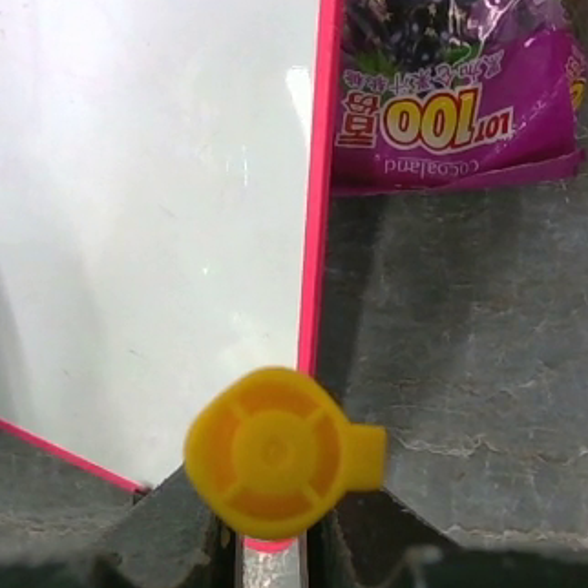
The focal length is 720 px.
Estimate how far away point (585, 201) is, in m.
0.334
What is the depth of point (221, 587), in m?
0.077
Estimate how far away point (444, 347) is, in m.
0.350
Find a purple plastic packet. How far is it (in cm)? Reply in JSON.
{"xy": [464, 64], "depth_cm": 30.5}
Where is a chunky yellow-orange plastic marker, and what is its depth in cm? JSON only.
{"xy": [274, 453], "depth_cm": 8.4}
